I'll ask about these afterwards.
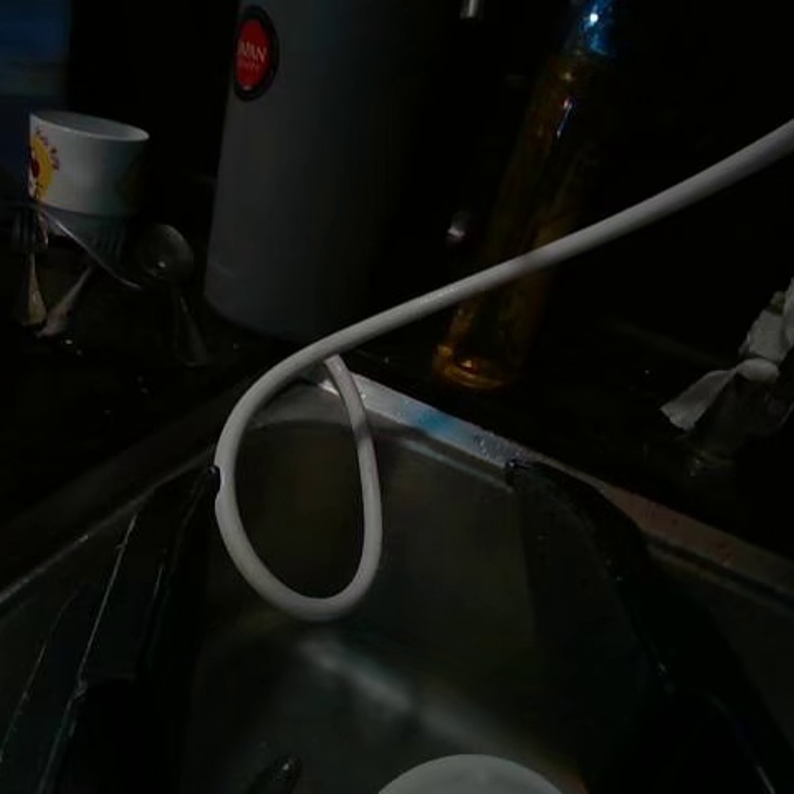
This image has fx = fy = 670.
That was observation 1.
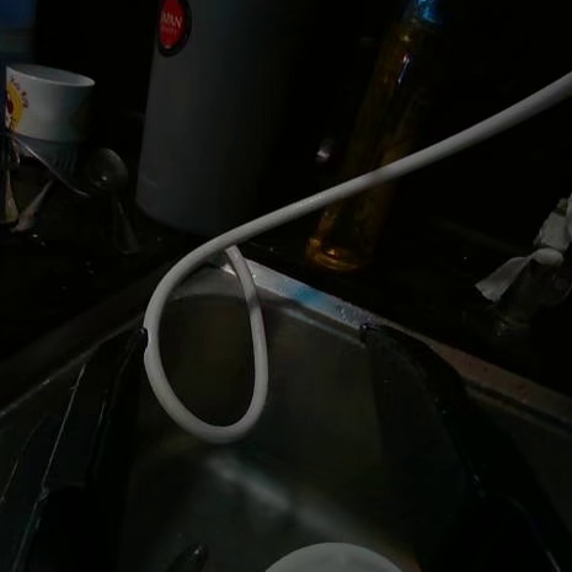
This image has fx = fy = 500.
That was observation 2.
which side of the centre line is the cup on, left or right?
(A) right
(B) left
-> B
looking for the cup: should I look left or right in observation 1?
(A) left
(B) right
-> A
